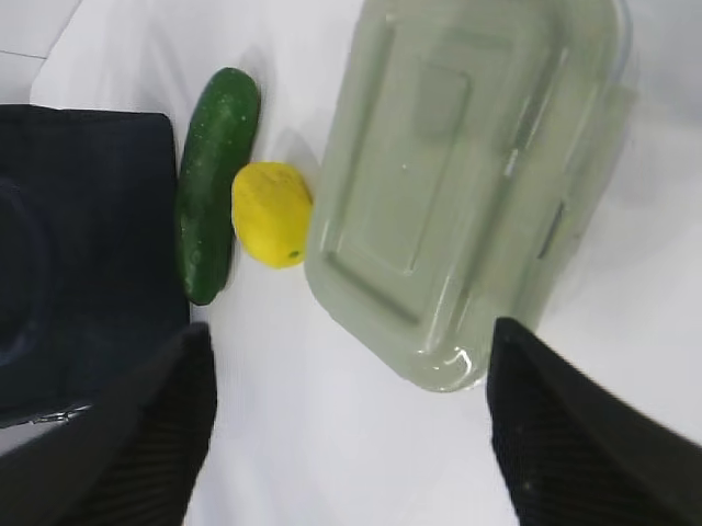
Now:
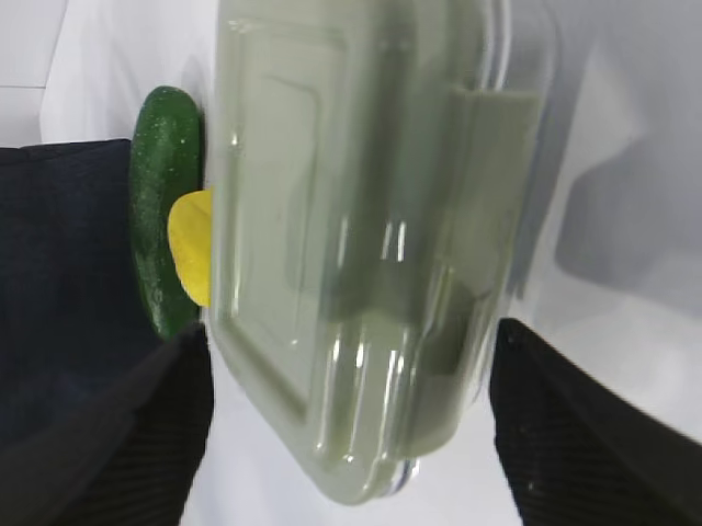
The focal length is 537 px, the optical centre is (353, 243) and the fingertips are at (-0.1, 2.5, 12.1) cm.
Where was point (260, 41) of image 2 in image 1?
[414, 34]
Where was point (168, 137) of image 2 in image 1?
[232, 113]
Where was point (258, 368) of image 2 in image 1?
[365, 294]
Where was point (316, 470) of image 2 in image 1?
[417, 368]
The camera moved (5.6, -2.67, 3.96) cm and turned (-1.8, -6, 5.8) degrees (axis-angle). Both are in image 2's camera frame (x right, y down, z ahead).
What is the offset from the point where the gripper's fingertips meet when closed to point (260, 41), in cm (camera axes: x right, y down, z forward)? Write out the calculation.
Same point in image 1: (414, 34)
Lens distortion: small
Without the rotation = (414, 34) rotated by (1.8, 6, -5.8) degrees = (450, 3)
Disparity in x = 450 - 260 = 190 px
Pixels from centre = 450 - 353 = 97 px
Depth = (focal length * move right - pixels from centre * move ahead) / disparity = (537 * 5.6 - 97 * 3.96) / 190 = (3007.2 - 384.12) / 190 = 2623.08 / 190 = 13.8 cm
Right of the camera = (x - centre x) * depth / focal length = (260 - 353) * 13.8 / 537 = -2.4 cm
Down from the camera = (y - centre y) * depth / focal length = (41 - 243) * 13.8 / 537 = -5.2 cm
From the fingertips = (right, down, depth) - fingertips = (-2.4, -5.2, 13.8) - (-0.1, 2.5, 12.1) = (-2.3, -7.7, 1.7) cm
If I closed now, would that point be between the fingertips? no
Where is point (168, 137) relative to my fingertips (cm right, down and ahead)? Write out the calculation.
Same point in image 1: (232, 113)
Lens distortion: small
Without the rotation = (232, 113) rotated by (1.8, 6, -5.8) degrees = (276, 108)
Disparity in x = 276 - 168 = 108 px
Pixels from centre = 276 - 353 = -77 px
Depth = (focal length * move right - pixels from centre * move ahead) / disparity = (537 * 5.6 - (-77) * 3.96) / 108 = (3007.2 - (-304.92)) / 108 = 3312.12 / 108 = 30.7 cm
Right of the camera = (x - centre x) * depth / focal length = (168 - 353) * 30.7 / 537 = -10.6 cm
Down from the camera = (y - centre y) * depth / focal length = (137 - 243) * 30.7 / 537 = -6.1 cm
From the fingertips = (right, down, depth) - fingertips = (-10.6, -6.1, 30.7) - (-0.1, 2.5, 12.1) = (-10.5, -8.6, 18.6) cm
If I closed now, would that point be between the fingertips? no
